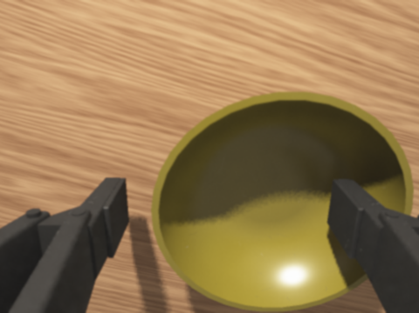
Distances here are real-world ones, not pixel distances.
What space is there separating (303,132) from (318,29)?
0.04 meters

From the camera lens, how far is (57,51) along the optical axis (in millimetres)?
145

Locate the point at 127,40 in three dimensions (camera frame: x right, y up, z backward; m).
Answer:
(-0.034, 0.049, -0.143)

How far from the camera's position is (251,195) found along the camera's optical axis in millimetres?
169

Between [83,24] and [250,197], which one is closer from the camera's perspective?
[83,24]

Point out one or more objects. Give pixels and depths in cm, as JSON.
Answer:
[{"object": "bowl", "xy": [272, 198], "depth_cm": 16.9}]

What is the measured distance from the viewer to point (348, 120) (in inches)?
5.25

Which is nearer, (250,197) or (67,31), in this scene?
(67,31)

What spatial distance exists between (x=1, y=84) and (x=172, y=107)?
0.247ft

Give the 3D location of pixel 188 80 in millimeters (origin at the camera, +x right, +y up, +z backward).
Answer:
(-9, 33, -150)

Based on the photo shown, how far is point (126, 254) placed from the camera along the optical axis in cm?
19.0

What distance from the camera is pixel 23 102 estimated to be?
155 mm

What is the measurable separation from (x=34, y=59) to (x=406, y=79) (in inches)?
6.37

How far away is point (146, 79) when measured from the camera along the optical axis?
150 millimetres

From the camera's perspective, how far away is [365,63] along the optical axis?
0.478 ft

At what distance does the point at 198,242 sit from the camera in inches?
6.56

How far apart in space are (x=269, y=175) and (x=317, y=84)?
0.05 metres
